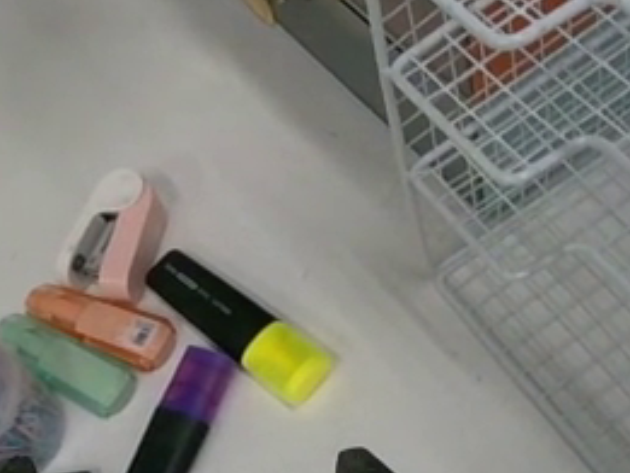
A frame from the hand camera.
For a person facing the camera, which one is on their right, the yellow-capped highlighter seen at (281, 355) or the purple highlighter seen at (184, 413)?
(A) the yellow-capped highlighter
(B) the purple highlighter
B
Would moving the purple highlighter seen at (184, 413) a bit to the right, as the camera sees it, bring it sideways closer to the yellow-capped highlighter seen at (281, 355)?
(A) yes
(B) no
A
